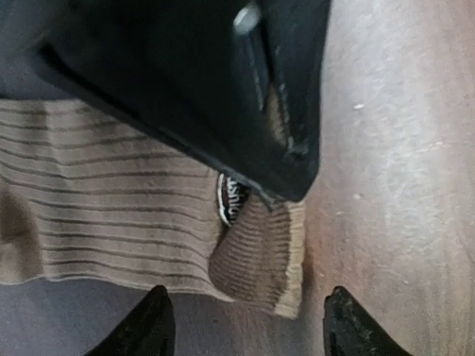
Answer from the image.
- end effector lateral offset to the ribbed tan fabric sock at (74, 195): 7 cm left.
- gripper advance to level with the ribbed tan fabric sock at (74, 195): 4 cm.
